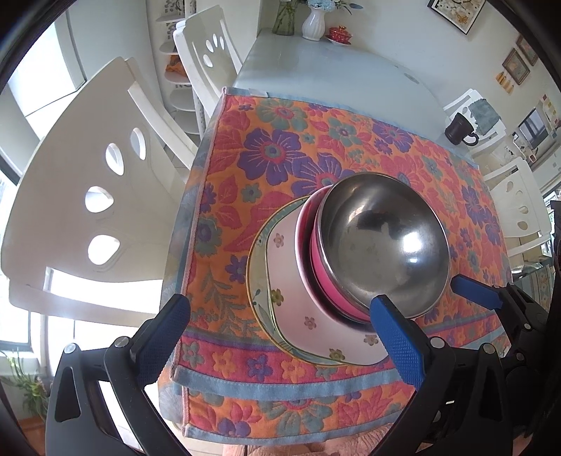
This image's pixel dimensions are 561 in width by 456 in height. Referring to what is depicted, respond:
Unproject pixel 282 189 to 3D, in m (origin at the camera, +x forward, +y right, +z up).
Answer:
(0.283, 0.006, 0.059)

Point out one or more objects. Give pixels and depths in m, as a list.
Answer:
- round green-rimmed plate (254, 277): 0.204 m
- pink bowl (324, 280): 0.133 m

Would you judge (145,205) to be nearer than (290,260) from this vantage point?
No

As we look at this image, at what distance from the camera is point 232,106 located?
0.34 metres

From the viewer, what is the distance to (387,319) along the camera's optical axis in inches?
3.43

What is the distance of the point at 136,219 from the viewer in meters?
0.27

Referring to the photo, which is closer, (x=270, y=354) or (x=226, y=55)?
(x=270, y=354)

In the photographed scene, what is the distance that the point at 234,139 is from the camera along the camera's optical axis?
30.3cm

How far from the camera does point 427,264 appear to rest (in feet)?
0.48

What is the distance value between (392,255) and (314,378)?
0.16 m

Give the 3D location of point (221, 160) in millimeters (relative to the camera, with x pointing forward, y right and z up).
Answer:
(286, -80, 105)

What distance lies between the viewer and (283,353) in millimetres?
208

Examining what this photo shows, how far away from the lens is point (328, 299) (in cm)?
14.4

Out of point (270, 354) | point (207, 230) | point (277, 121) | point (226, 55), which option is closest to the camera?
point (270, 354)

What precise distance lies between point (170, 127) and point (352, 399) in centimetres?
51.8

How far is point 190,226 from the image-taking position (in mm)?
247

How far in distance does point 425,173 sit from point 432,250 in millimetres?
303

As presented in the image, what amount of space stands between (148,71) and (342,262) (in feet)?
4.16
